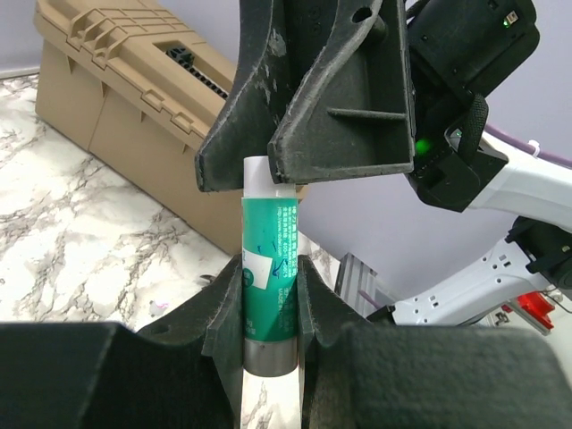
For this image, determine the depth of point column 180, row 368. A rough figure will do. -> Close to 0.06 metres.
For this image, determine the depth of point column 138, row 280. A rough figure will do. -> Close to 0.49 metres.
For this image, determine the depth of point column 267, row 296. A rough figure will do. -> Close to 0.11 metres.
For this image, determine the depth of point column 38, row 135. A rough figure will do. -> Close to 0.55 metres.
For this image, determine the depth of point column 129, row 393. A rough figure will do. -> Close to 0.05 metres.
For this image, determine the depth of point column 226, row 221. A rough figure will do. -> Close to 0.58 metres.
